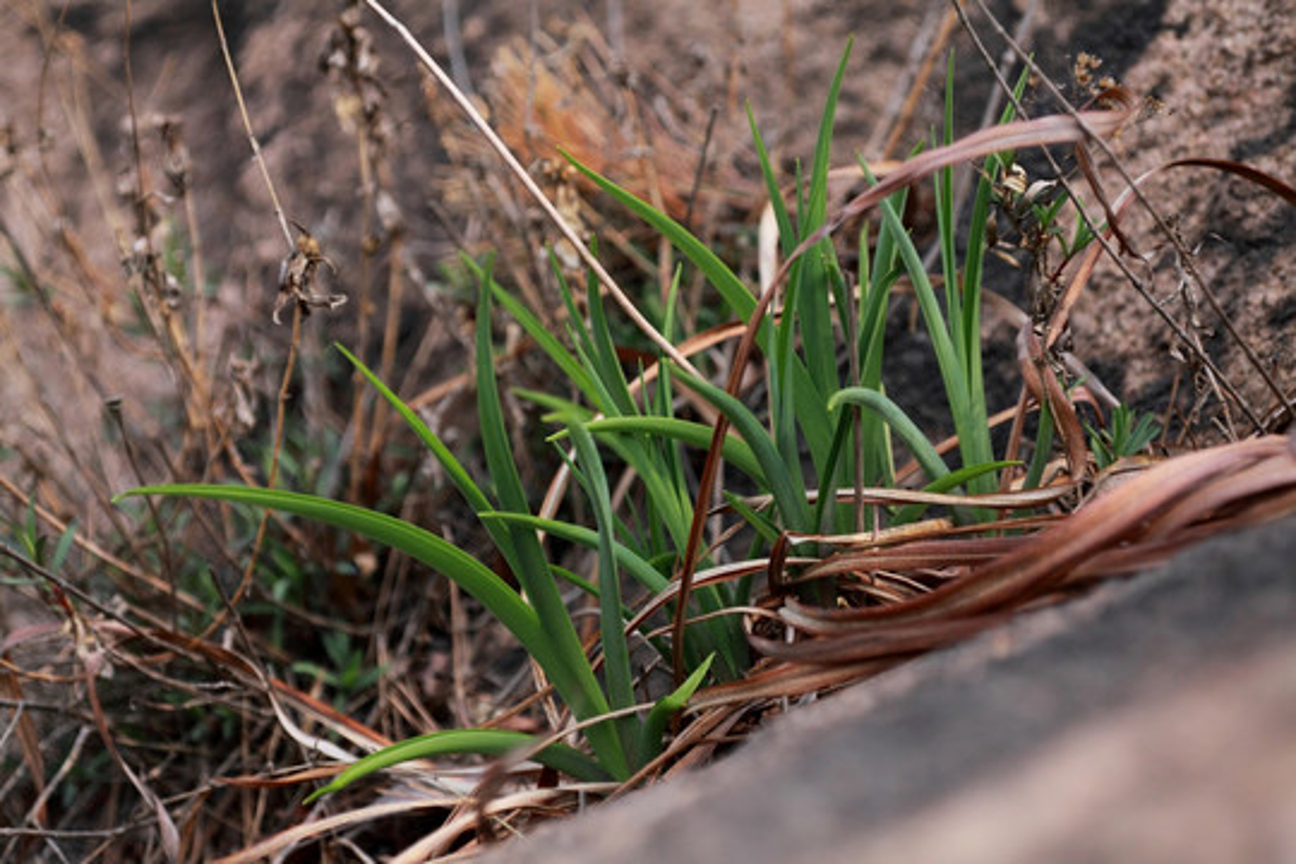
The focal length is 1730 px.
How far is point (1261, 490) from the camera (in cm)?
55.2
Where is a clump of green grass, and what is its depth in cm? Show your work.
Location: (656, 447)
Edges: (318, 793), (1009, 159)
Apparent span = √((1009 − 318)² + (793 − 159)²) = 938 px
True span ≈ 37.3 cm
Depth = focal length × true span / apparent span = 1730 × 37.3 / 938 = 68.8 cm
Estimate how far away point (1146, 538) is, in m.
0.57
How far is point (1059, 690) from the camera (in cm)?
46.0
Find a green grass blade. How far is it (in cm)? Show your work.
Location: (536, 562)
Edges: (488, 274), (613, 774)
Apparent span = √((613 − 488)² + (774 − 274)²) = 515 px
True span ≈ 19.3 cm
Depth = focal length × true span / apparent span = 1730 × 19.3 / 515 = 64.8 cm
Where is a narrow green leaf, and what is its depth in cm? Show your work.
Location: (466, 747)
Edges: (306, 800), (591, 759)
Apparent span = √((591 − 306)² + (800 − 759)²) = 288 px
True span ≈ 11.0 cm
Depth = focal length × true span / apparent span = 1730 × 11.0 / 288 = 66.1 cm
